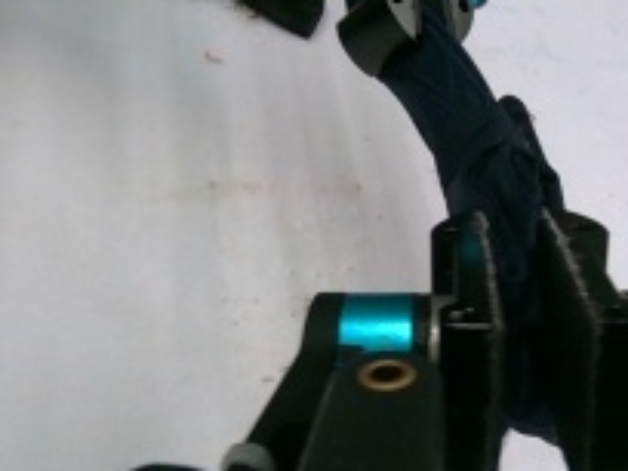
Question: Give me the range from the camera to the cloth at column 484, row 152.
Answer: 114 mm.

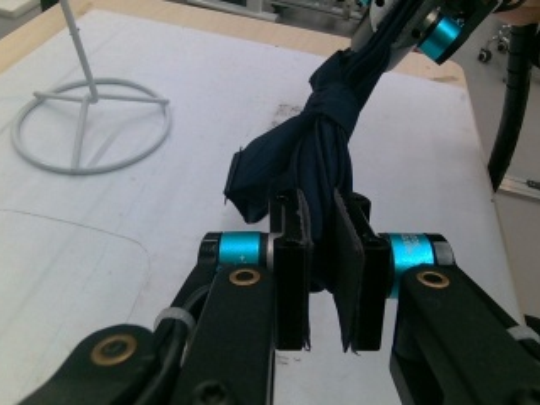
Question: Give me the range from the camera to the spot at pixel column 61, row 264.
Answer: 254 mm.

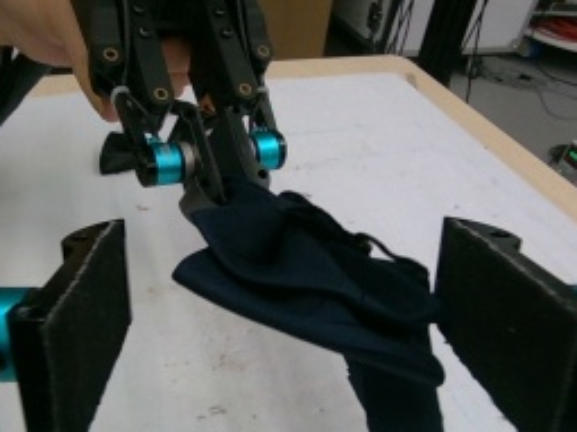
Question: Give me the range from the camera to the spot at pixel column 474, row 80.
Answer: 2409 mm.

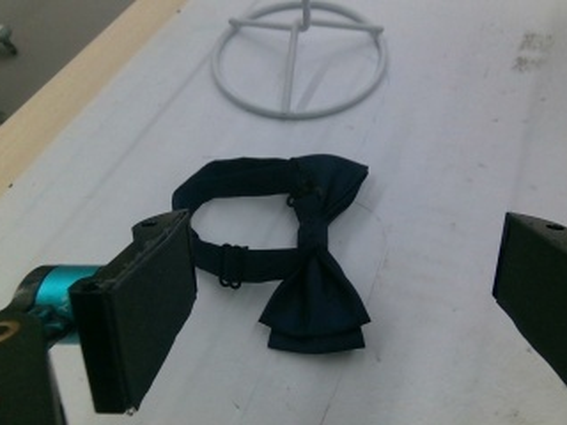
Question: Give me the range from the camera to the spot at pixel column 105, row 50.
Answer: 356 mm.

